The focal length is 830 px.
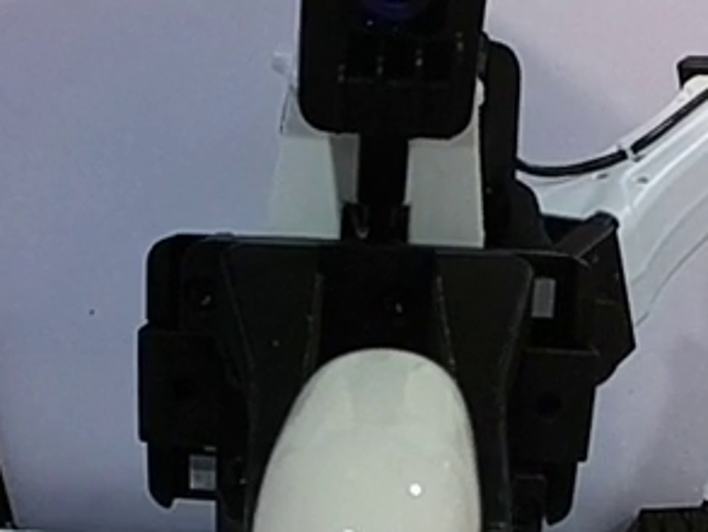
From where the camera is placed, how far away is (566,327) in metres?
0.188

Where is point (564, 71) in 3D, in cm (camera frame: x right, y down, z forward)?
(18.5, -17.3, 70.6)

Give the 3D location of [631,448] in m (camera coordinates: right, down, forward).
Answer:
(0.283, 0.182, 0.795)

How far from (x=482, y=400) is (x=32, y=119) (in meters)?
0.735

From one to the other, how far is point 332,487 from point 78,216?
76.5cm

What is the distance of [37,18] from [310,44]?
26.64 inches

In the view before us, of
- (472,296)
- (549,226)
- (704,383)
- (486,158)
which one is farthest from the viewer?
(704,383)

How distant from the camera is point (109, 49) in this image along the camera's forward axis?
2.428ft

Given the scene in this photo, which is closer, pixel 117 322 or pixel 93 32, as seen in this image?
pixel 93 32

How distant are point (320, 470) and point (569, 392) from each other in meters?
0.121

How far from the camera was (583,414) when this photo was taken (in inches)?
7.30

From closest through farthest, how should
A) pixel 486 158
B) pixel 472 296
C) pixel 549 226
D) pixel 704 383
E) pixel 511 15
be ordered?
pixel 472 296 → pixel 486 158 → pixel 549 226 → pixel 511 15 → pixel 704 383

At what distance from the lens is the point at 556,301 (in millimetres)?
186

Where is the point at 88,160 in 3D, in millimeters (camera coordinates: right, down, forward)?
(-256, -104, 772)

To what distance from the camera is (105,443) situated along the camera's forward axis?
0.854m

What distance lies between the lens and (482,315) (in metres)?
0.152

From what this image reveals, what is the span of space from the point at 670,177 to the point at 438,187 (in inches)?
8.05

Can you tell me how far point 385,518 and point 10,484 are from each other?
93.6cm

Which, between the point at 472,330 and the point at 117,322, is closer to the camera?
the point at 472,330

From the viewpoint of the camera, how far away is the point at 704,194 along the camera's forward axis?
0.366 meters

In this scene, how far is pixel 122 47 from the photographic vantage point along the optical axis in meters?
0.739

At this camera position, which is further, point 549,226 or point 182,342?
point 549,226

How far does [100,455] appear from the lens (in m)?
0.859
